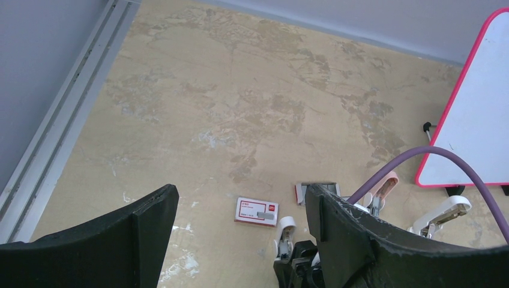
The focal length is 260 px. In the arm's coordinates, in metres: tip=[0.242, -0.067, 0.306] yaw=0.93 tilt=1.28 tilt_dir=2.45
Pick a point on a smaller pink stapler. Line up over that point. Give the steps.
Smaller pink stapler: at (373, 202)
Where the gripper would land: (222, 240)
Error right in the picture: about 0.264 m
Error up in the picture: about 0.064 m
Picture right, in the arm's axes = (cos(yaw), sin(yaw)) = (cos(0.93), sin(0.93)) = (0.598, 0.802)
Picture up, in the arm's axes = (-sin(yaw), cos(yaw)) = (-0.802, 0.598)
Move = error right * picture right + error up * picture up = 0.264 * (0.598, 0.802) + 0.064 * (-0.802, 0.598) = (0.107, 0.250) m
Target = tip + move = (0.242, -0.067) + (0.107, 0.250) = (0.349, 0.183) m
Length of the move = sqrt(0.107^2 + 0.250^2) = 0.272 m
Lined up before the move (within 0.02 m)? 0.272 >= 0.02, so no
